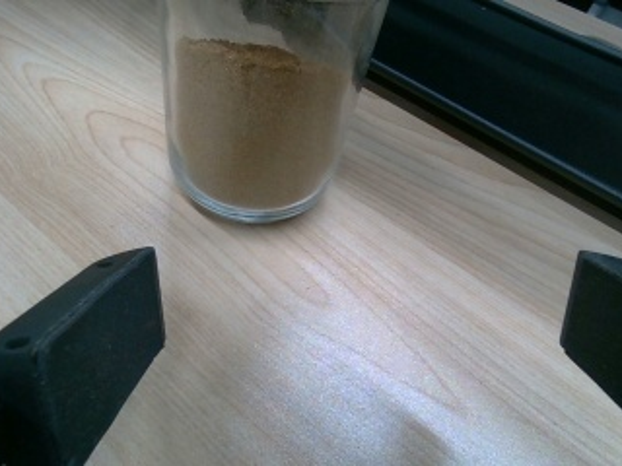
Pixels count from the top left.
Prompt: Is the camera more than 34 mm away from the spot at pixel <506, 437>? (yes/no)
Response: yes

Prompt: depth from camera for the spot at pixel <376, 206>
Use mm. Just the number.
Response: 122

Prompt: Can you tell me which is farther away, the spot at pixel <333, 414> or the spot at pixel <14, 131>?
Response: spot at pixel <14, 131>

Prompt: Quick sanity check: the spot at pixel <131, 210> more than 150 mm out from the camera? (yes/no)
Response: no

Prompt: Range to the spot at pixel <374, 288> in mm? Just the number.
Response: 102

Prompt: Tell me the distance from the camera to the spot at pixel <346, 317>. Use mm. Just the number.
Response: 95

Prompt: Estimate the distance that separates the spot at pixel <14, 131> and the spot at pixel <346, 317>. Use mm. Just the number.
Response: 101

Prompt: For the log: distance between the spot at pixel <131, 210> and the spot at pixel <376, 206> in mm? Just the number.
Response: 65

